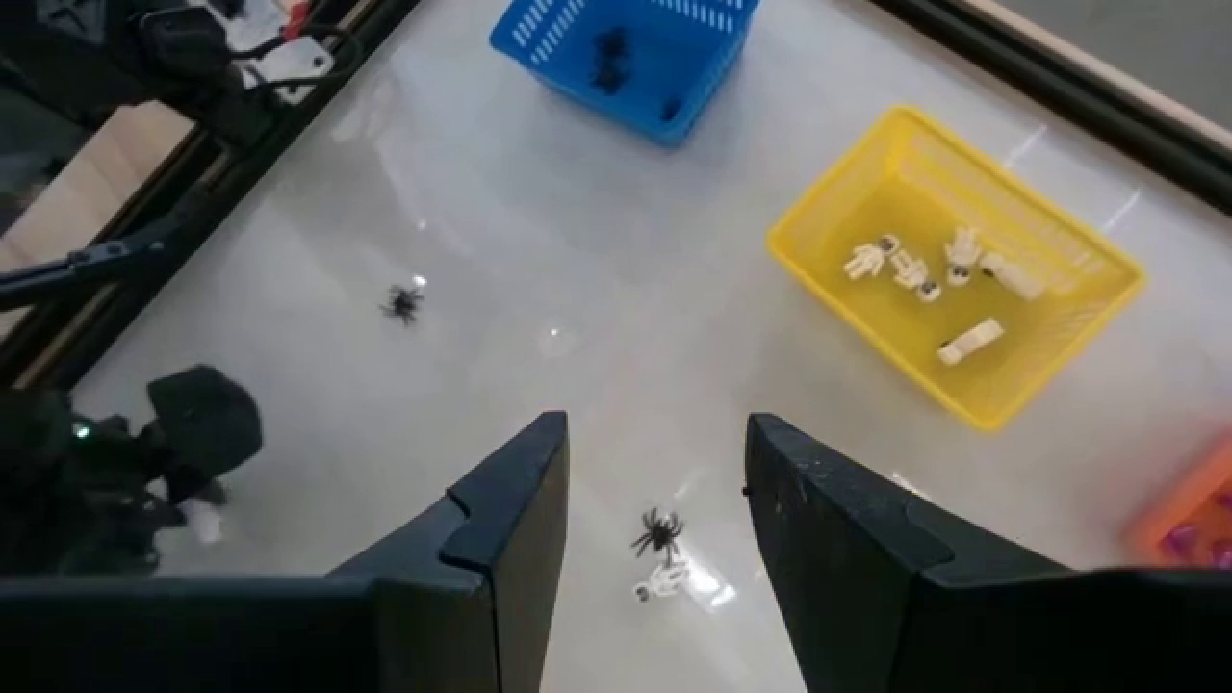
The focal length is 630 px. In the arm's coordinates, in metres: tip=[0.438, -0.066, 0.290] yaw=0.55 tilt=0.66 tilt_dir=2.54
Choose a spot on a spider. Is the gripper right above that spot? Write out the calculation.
Spider: pixel (665, 528)
Spot straight below the gripper: (775, 480)
Gap right in the picture ~ -0.067 m
Gap up in the picture ~ -0.028 m
Picture right, in the arm's axes = (cos(yaw), sin(yaw)) = (cos(0.55), sin(0.55)) = (0.853, 0.523)
Picture up, in the arm's axes = (-sin(yaw), cos(yaw)) = (-0.523, 0.853)
Move = gap right * picture right + gap up * picture up = -0.067 * (0.853, 0.523) + (-0.028) * (-0.523, 0.853) = (-0.043, -0.059) m
New position = tip + move = (0.438, -0.066) + (-0.043, -0.059) = (0.395, -0.125) m
Distance to move = sqrt((-0.043)**2 + (-0.059)**2) = 0.073 m
Lined up (within 0.02 m)? 0.073 >= 0.02, so no
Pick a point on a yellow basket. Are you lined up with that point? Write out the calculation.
Yellow basket: pixel (913, 185)
Spot straight below the gripper: (775, 480)
Gap right in the picture ~ 0.093 m
Gap up in the picture ~ 0.176 m
Picture right, in the arm's axes = (cos(yaw), sin(yaw)) = (cos(0.55), sin(0.55)) = (0.853, 0.523)
Picture up, in the arm's axes = (-sin(yaw), cos(yaw)) = (-0.523, 0.853)
Move = gap right * picture right + gap up * picture up = 0.093 * (0.853, 0.523) + 0.176 * (-0.523, 0.853) = (-0.013, 0.199) m
New position = tip + move = (0.438, -0.066) + (-0.013, 0.199) = (0.425, 0.133) m
Distance to move = sqrt((-0.013)**2 + 0.199**2) = 0.199 m
Lined up (within 0.02 m)? 0.199 >= 0.02, so no
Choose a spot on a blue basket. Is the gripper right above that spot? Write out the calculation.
Blue basket: pixel (636, 54)
Spot straight below the gripper: (775, 480)
Gap right in the picture ~ -0.080 m
Gap up in the picture ~ 0.302 m
Picture right, in the arm's axes = (cos(yaw), sin(yaw)) = (cos(0.55), sin(0.55)) = (0.853, 0.523)
Picture up, in the arm's axes = (-sin(yaw), cos(yaw)) = (-0.523, 0.853)
Move = gap right * picture right + gap up * picture up = -0.080 * (0.853, 0.523) + 0.302 * (-0.523, 0.853) = (-0.226, 0.216) m
New position = tip + move = (0.438, -0.066) + (-0.226, 0.216) = (0.212, 0.150) m
Distance to move = sqrt((-0.226)**2 + 0.216**2) = 0.313 m
Lined up (within 0.02 m)? 0.313 >= 0.02, so no
